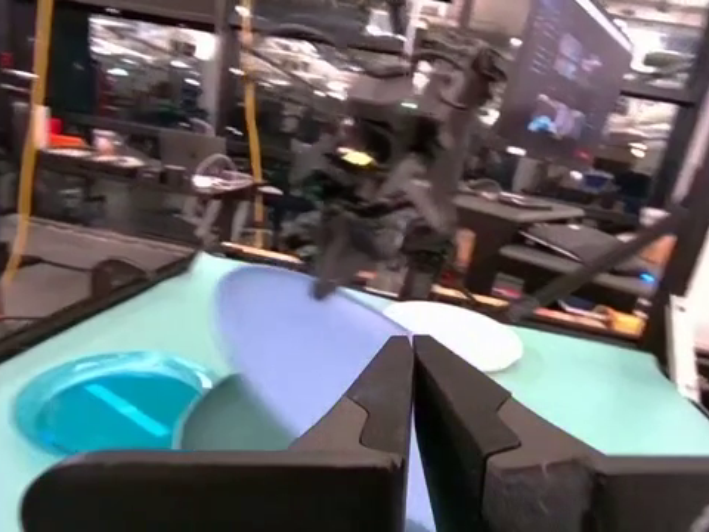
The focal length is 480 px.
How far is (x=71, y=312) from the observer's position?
1.760 ft

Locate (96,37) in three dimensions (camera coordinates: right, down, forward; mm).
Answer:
(-1931, -1710, 3607)

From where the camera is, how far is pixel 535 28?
99.3cm

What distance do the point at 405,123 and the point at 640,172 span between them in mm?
3625

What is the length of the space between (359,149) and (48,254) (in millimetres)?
3385

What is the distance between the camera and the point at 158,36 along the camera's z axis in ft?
11.65

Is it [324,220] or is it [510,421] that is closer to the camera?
[510,421]

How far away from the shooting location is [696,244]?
2.232 feet

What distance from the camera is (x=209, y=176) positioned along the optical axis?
7.546ft

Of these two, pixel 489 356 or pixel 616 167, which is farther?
pixel 616 167

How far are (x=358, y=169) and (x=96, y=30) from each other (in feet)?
13.34

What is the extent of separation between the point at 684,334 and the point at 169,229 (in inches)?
131.29

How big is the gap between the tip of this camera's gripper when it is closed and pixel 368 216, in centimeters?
32.2

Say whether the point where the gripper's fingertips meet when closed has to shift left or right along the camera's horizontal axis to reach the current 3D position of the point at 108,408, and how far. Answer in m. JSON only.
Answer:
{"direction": "left", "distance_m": 0.216}

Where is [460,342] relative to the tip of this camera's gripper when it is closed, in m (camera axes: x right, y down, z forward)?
(0.131, 0.083, 0.534)

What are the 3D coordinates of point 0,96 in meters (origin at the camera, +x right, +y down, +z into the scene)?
(-1.475, -0.705, 2.010)

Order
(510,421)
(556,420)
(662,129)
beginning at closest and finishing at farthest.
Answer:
(510,421), (556,420), (662,129)

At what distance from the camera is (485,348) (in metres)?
0.64

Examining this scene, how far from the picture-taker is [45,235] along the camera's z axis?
11.547 feet

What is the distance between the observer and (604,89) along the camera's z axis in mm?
1317

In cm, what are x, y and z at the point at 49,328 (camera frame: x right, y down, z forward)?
(-31.5, 6.5, 49.5)

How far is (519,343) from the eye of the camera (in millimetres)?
669

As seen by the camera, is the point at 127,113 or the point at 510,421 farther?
the point at 127,113

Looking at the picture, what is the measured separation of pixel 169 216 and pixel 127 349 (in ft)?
10.40

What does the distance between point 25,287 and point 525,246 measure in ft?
8.81

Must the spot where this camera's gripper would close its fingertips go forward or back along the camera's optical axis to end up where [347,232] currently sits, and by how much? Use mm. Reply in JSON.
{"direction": "forward", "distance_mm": 315}

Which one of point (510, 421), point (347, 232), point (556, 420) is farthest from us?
point (556, 420)
